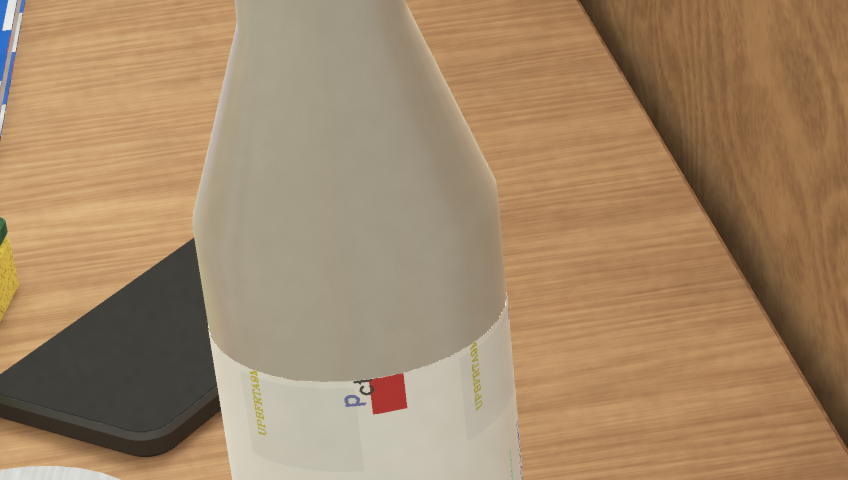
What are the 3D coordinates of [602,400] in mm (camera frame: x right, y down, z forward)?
(51, 45, 607)

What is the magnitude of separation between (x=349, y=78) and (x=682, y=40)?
0.37 meters

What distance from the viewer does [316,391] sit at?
0.40 m

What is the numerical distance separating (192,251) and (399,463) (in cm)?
29.6

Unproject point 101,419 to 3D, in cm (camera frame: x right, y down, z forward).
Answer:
(-9.1, 5.1, 60.7)

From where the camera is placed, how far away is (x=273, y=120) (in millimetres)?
391

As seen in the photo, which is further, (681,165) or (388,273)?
(681,165)

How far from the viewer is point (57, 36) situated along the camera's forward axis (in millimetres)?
907

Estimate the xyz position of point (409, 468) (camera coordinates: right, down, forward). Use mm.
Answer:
(-3, 44, 413)

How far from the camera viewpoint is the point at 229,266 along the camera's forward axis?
401 mm

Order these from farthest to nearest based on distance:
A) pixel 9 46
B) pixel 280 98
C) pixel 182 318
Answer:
pixel 9 46 → pixel 182 318 → pixel 280 98

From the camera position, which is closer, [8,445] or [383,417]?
[383,417]

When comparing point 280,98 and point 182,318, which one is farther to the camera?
point 182,318

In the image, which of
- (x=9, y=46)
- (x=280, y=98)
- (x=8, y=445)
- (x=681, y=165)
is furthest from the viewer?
(x=9, y=46)

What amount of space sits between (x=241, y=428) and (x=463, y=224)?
0.06 meters

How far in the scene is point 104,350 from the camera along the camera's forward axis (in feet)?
2.11

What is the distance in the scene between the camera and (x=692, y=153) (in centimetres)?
75.6

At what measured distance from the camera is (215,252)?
404 mm

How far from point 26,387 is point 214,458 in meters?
0.07

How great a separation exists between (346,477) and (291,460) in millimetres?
11

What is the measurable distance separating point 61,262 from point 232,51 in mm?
330

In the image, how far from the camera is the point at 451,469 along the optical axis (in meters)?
0.42

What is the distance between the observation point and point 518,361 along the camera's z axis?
0.63 meters
